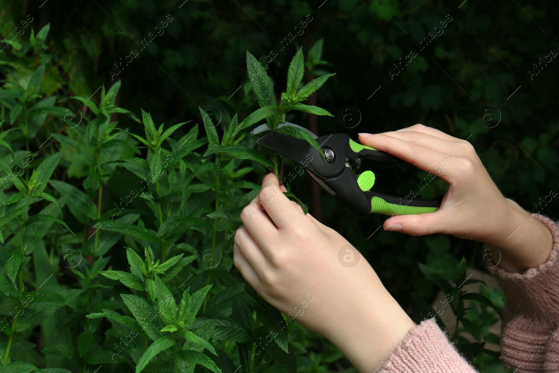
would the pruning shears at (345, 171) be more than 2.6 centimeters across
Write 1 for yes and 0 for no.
1
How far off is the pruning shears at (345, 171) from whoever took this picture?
Around 63.2 centimeters.
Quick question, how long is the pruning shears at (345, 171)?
Around 18.5 centimeters.
